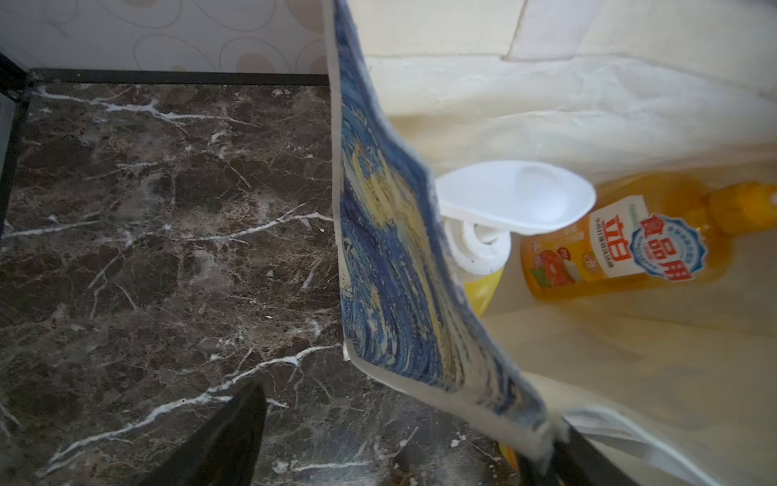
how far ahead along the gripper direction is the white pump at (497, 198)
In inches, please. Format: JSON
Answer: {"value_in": 0.8}
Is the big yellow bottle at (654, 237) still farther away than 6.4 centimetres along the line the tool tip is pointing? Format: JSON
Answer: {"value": true}
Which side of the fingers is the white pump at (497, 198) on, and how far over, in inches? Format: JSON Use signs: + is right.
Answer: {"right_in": 1.4}
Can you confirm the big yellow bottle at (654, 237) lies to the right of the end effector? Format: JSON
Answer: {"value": true}
